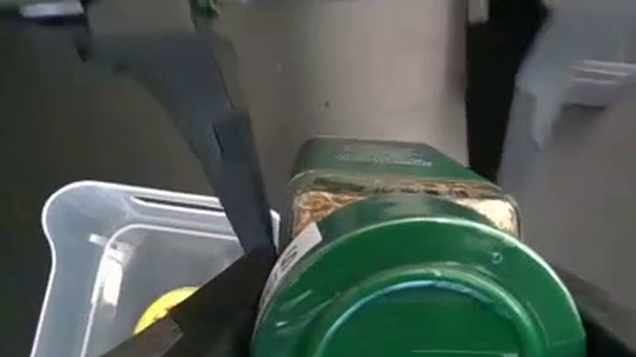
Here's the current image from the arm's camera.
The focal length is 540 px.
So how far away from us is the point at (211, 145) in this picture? The camera sees the point at (211, 145) at a depth of 0.142 meters.
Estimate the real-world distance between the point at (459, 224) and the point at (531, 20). The distance from the point at (459, 224) to the point at (531, 20) is 0.085 meters.
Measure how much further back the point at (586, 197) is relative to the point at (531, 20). Measured from the camera, the point at (586, 197) sits behind the point at (531, 20) by 0.266 meters.
